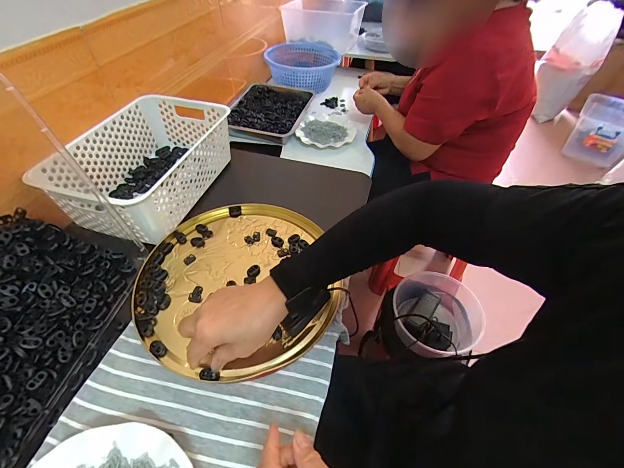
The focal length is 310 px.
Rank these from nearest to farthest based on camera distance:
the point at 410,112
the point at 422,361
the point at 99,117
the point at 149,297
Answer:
the point at 149,297, the point at 422,361, the point at 99,117, the point at 410,112

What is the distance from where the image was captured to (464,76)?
0.664 meters

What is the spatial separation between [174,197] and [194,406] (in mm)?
319

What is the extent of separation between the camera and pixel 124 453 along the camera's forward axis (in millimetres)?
310

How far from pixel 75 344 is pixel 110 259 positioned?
13.1cm

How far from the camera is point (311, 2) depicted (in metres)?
1.275

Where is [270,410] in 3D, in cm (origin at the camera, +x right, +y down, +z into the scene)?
(-4.8, 20.2, 35.1)

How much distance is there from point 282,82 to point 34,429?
1165 mm

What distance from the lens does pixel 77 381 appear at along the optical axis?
1.217 ft

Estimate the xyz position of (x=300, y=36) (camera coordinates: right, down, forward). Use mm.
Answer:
(-53, -885, 1380)

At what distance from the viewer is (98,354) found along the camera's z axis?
39.2cm

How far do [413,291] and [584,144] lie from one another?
2044 millimetres

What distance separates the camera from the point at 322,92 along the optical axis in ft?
3.875

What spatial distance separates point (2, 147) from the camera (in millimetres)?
426

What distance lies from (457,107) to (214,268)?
2.086 ft

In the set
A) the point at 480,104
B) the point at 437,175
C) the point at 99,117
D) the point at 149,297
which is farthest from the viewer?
the point at 437,175

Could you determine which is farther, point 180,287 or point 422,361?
point 422,361

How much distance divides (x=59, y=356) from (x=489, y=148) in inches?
37.66

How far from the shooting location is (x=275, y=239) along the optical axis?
51.1 centimetres

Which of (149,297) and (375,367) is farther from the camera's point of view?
(375,367)

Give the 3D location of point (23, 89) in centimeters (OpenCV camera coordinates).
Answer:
(-42.2, -21.2, 44.9)

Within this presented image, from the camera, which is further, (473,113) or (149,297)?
(473,113)

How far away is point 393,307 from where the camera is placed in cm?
83.4
